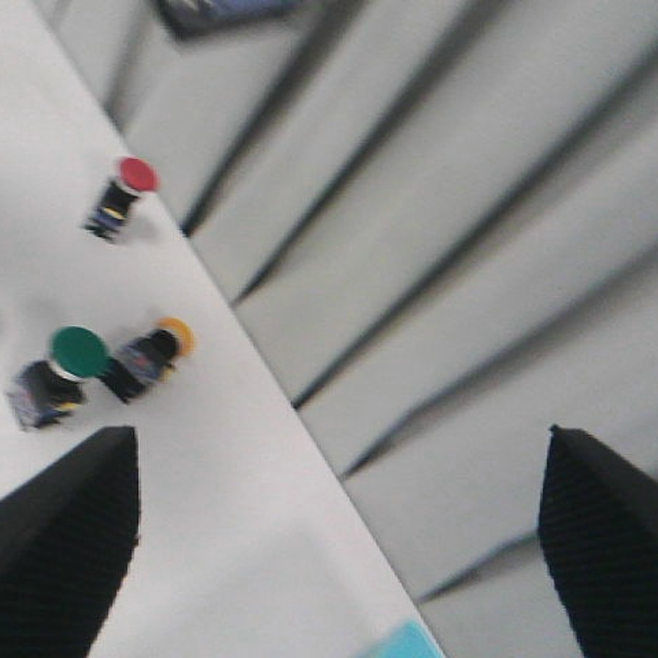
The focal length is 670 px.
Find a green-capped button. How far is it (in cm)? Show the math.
Pixel: (80, 352)
Opposite edges: (53, 338), (104, 364)
Size in the image = √((104 - 53)² + (364 - 338)²) = 57 px
Real size ≈ 3.6 cm
Distance = focal length × real size / size in the image = 670 × 3.6 / 57 = 42.3 cm
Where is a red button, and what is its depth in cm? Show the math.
Pixel: (135, 172)
Opposite edges: (119, 174), (155, 174)
Size in the image = 155 - 119 = 36 px
Real size ≈ 3.3 cm
Distance = focal length × real size / size in the image = 670 × 3.3 / 36 = 61.4 cm
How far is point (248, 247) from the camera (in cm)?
67.3
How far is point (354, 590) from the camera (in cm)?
59.5
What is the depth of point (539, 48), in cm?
47.0
